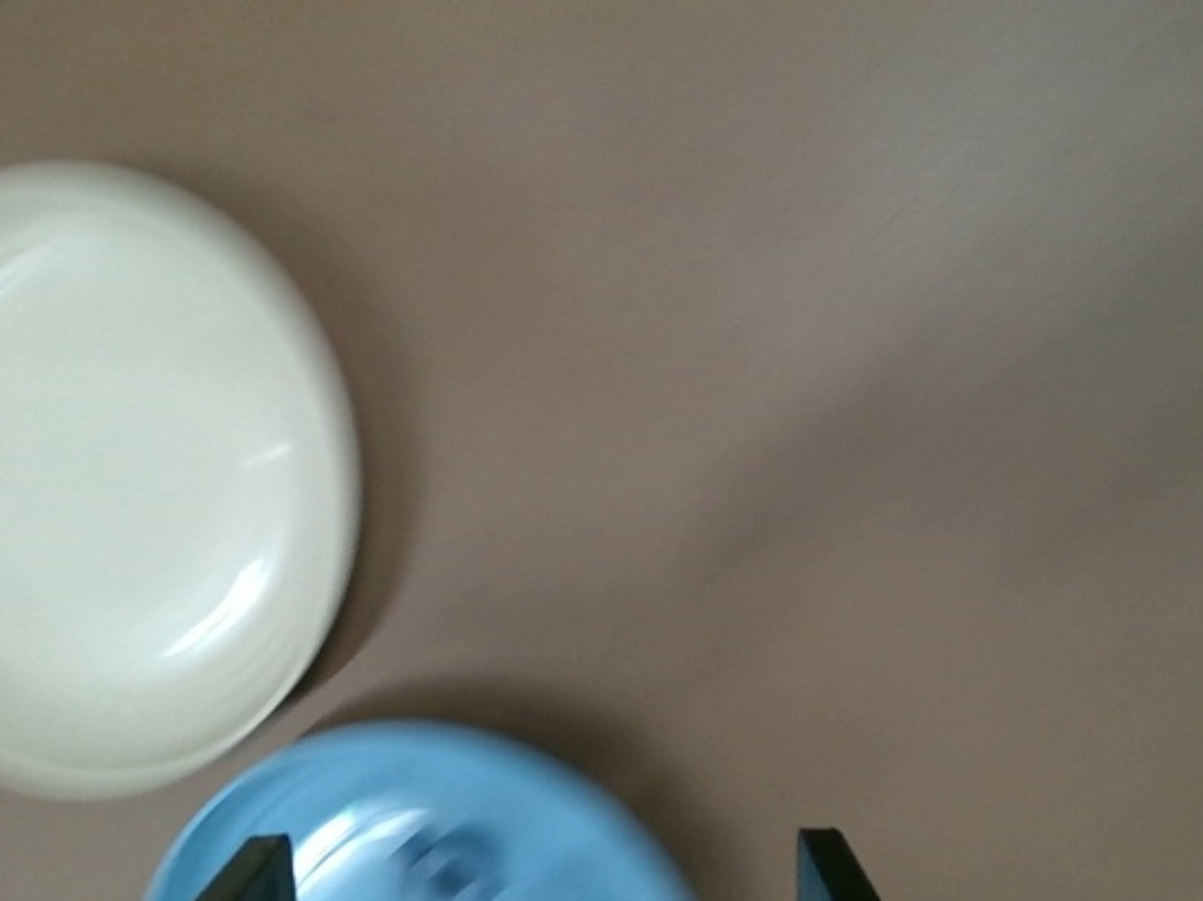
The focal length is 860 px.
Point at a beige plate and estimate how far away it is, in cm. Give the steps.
Location: (95, 476)
Endpoints: (128, 170), (128, 794)
Span in pixels = 794 - 170 = 624 px
True span ≈ 22.7 cm
Depth = focal length · true span / span in pixels = 860 · 22.7 / 624 = 31.3 cm
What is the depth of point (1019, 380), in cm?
25.2
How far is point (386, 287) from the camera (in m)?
0.283
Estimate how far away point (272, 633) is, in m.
0.298
